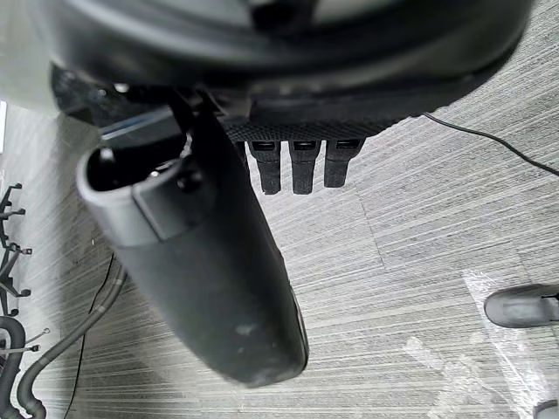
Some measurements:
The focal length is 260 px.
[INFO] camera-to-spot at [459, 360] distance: 525 mm
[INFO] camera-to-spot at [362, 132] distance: 89 mm
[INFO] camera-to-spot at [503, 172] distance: 505 mm
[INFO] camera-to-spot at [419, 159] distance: 592 mm
